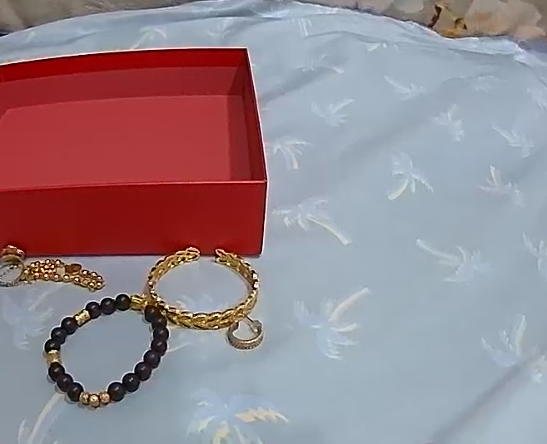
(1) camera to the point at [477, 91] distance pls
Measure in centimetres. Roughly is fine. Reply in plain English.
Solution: In this image, the depth of the point at [477, 91] is roughly 50 centimetres.
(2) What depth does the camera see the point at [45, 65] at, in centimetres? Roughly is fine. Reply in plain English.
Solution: The point at [45, 65] lies at roughly 45 centimetres from the camera.
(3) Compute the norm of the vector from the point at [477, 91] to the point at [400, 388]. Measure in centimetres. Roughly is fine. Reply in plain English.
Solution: Straight-line distance, the point at [477, 91] to the point at [400, 388]: 38 centimetres.
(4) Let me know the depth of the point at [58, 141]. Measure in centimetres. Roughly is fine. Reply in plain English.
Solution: The point at [58, 141] has a depth from the camera of 40 centimetres.
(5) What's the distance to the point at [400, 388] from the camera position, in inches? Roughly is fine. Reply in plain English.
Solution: From where the picture was taken, the point at [400, 388] is about 9 inches away.
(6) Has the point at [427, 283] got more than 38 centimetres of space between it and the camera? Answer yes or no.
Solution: No.
